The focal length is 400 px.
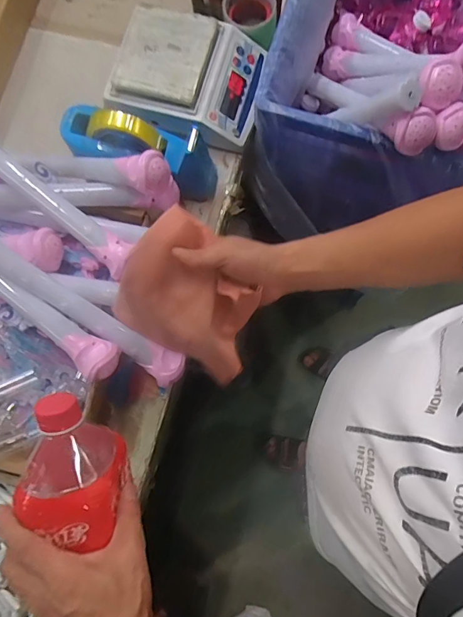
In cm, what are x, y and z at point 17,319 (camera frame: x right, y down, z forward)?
(-27.7, 1.6, 54.5)

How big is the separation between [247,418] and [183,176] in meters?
0.828

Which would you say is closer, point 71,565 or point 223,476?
point 71,565

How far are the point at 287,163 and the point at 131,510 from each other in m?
0.545

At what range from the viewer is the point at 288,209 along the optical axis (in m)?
0.719

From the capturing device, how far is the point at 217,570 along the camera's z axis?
117.3 cm

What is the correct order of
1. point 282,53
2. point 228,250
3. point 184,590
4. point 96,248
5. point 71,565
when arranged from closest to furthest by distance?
point 71,565, point 228,250, point 96,248, point 282,53, point 184,590

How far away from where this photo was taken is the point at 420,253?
1.213 feet

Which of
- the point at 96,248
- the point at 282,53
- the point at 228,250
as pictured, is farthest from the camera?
the point at 282,53

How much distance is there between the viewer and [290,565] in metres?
1.176

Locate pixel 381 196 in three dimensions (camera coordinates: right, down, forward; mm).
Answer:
(240, -178, 641)

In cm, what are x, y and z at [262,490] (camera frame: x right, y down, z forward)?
(9.7, 56.8, 122.6)

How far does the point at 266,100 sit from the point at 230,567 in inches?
48.30

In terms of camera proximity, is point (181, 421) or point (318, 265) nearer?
point (318, 265)

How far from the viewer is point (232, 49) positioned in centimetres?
65.3

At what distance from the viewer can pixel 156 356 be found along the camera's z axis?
540 mm

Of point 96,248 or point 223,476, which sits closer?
point 96,248

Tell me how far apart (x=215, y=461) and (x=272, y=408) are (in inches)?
9.43

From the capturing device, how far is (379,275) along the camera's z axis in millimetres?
390

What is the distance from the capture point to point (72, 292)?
1.741ft

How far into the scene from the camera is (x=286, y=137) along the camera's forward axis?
61.6 centimetres

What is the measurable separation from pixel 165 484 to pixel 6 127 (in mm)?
982

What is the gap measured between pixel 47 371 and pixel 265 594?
1.024 meters
